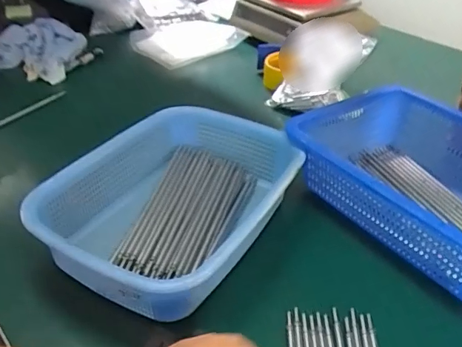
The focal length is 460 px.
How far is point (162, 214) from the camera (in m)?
0.54
